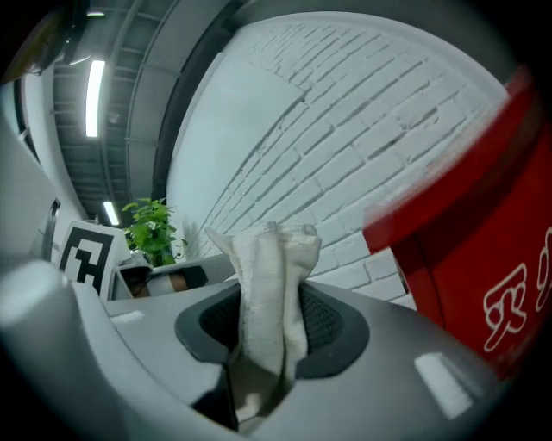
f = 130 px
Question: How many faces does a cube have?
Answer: Six faces

Question: How far away does the cloth at pixel (269, 267) sit from the point where this was shot?
Answer: 3.4 inches.

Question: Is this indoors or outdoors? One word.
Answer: Indoors

Question: What's the depth to pixel (268, 244)?
Answer: 3.7 inches.

Question: Camera-wise, pixel (296, 143) or pixel (369, 140), which is closer?
Answer: Pixel (369, 140).

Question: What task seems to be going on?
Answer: A gripper seems to be holding or moving a piece of whitish fabric.

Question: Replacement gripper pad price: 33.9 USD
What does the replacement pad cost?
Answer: 33.9 USD

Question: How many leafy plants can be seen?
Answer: There is one leafy plant.

